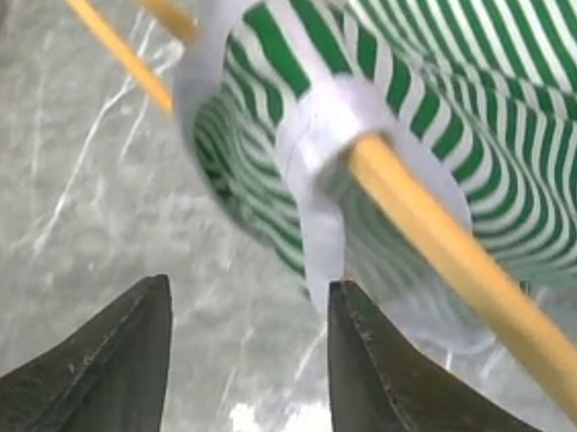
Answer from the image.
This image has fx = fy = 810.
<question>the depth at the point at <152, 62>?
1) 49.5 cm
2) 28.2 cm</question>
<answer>1</answer>
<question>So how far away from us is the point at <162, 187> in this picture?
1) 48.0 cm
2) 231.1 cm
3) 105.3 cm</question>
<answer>1</answer>
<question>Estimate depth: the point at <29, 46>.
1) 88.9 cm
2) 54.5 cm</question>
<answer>2</answer>
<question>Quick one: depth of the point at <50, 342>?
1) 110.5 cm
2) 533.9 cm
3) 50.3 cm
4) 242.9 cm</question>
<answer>3</answer>
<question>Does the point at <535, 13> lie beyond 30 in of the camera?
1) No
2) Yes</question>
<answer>1</answer>
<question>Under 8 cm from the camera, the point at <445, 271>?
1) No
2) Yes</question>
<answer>1</answer>
